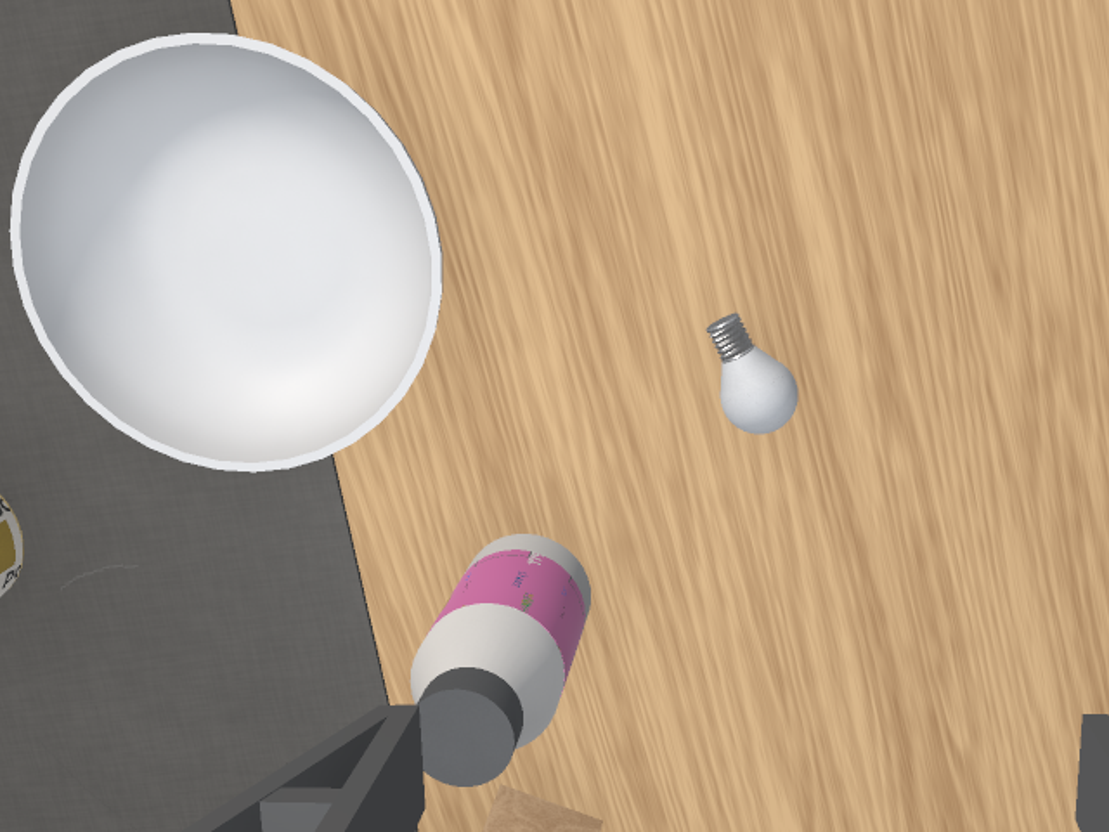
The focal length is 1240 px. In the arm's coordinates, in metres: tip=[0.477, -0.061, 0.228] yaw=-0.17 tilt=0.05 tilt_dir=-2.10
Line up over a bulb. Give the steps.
Bulb: pixel (751, 380)
Going straight down, the gripper lands at: (762, 294)
Gap right in the image ≈ -0.003 m
Gap up in the image ≈ -0.023 m
Image right, in the arm's axes = (cos(yaw), sin(yaw)) = (cos(-0.17), sin(-0.17)) = (0.986, -0.169)
Image up, in the arm's axes = (-sin(yaw), cos(yaw)) = (0.169, 0.986)
Move = gap right × image right + gap up × image up = -0.003 × (0.986, -0.169) + (-0.023) × (0.169, 0.986) = (-0.007, -0.022) m
Target = tip + move = (0.477, -0.061) + (-0.007, -0.022) = (0.470, -0.083) m
Length of the move = √((-0.007)² + (-0.022)²) = 0.023 m
Lined up before moving (within 0.02 m)? 0.023 ≥ 0.02, so no
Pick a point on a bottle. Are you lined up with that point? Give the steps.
Bottle: pixel (498, 657)
Going straight down, the gripper lands at: (762, 294)
Gap right in the image ≈ -0.074 m
Gap up in the image ≈ -0.091 m
Image right, in the arm's axes = (cos(yaw), sin(yaw)) = (cos(-0.17), sin(-0.17)) = (0.986, -0.169)
Image up, in the arm's axes = (-sin(yaw), cos(yaw)) = (0.169, 0.986)
Move = gap right × image right + gap up × image up = -0.074 × (0.986, -0.169) + (-0.091) × (0.169, 0.986) = (-0.088, -0.077) m
Target = tip + move = (0.477, -0.061) + (-0.088, -0.077) = (0.389, -0.138) m
Length of the move = √((-0.088)² + (-0.077)²) = 0.117 m
Lined up (within 0.02 m)? 0.117 ≥ 0.02, so no
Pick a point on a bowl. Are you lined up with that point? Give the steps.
Bowl: pixel (226, 252)
Going straight down, the gripper lands at: (762, 294)
Gap right in the image ≈ -0.174 m
Gap up in the image ≈ 0.014 m
Image right, in the arm's axes = (cos(yaw), sin(yaw)) = (cos(-0.17), sin(-0.17)) = (0.986, -0.169)
Image up, in the arm's axes = (-sin(yaw), cos(yaw)) = (0.169, 0.986)
Move = gap right × image right + gap up × image up = -0.174 × (0.986, -0.169) + 0.014 × (0.169, 0.986) = (-0.169, 0.043) m
Target = tip + move = (0.477, -0.061) + (-0.169, 0.043) = (0.308, -0.018) m
Length of the move = √((-0.169)² + 0.043²) = 0.174 m
Lined up (within 0.02 m)? 0.174 ≥ 0.02, so no
